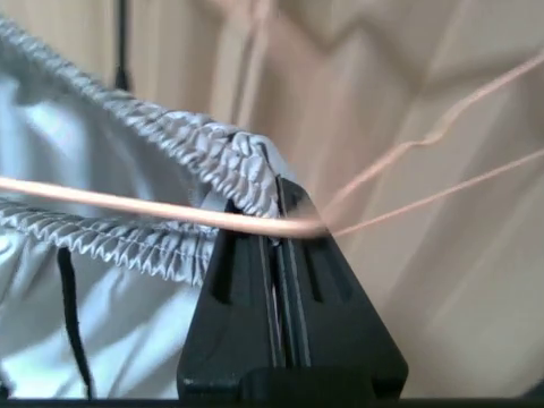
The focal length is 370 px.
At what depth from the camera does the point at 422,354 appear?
2.636ft

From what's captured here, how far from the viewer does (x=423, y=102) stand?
570 millimetres

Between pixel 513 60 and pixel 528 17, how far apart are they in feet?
0.16

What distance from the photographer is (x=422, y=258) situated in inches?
27.69

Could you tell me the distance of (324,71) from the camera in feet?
2.03

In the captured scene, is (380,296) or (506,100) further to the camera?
(380,296)

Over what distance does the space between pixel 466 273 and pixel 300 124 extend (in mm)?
392

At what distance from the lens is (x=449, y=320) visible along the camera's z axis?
728mm

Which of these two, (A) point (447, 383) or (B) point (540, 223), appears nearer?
(B) point (540, 223)

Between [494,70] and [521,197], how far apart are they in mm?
191

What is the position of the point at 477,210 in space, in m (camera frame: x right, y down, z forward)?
(0.323, 0.010, 0.612)

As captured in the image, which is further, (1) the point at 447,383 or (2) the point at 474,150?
(1) the point at 447,383

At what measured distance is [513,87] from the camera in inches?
20.09

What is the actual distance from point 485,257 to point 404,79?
0.32 metres

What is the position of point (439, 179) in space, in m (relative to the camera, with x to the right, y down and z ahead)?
(0.266, -0.039, 0.618)

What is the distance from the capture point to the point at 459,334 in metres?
0.73

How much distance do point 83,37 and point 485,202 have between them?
88.3cm

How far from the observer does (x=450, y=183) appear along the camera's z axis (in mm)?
612

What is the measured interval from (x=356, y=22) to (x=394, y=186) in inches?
10.82

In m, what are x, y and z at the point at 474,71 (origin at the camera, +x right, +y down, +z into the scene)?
(0.271, -0.178, 0.521)

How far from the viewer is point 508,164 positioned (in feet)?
1.84
